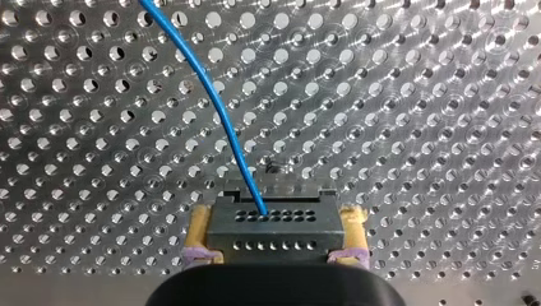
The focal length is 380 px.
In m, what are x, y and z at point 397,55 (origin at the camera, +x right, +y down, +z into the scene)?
(0.076, -0.066, 0.234)

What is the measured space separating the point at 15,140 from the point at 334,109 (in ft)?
0.71

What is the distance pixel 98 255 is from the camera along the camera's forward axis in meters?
0.30

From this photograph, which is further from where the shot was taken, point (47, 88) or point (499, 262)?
point (499, 262)

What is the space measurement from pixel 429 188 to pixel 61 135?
25.6 centimetres

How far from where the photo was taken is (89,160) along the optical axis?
26.8 centimetres

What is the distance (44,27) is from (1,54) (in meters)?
0.03

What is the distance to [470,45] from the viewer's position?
0.23 metres

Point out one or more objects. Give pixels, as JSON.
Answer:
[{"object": "black connector", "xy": [274, 226]}, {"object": "blue cable", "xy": [211, 96]}]

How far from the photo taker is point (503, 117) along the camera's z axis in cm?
25.1

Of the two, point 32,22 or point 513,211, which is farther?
point 513,211

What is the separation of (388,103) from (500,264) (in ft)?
0.55

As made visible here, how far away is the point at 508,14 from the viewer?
22.3cm

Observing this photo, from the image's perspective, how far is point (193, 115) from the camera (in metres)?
0.25

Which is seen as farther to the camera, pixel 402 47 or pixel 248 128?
pixel 248 128

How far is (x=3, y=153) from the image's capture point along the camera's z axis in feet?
0.87

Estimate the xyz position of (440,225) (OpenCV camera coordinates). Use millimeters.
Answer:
(126, 46, 289)

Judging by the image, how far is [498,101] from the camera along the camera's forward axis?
9.69 inches
